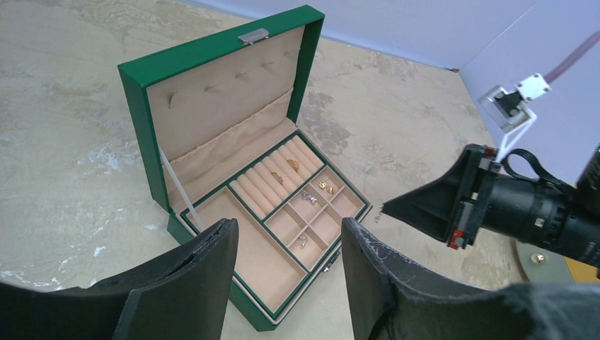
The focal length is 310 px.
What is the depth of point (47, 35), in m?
0.43
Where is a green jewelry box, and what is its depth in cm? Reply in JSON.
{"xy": [236, 166], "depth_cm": 39.4}
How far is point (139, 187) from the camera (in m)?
0.39
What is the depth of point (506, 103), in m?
0.27
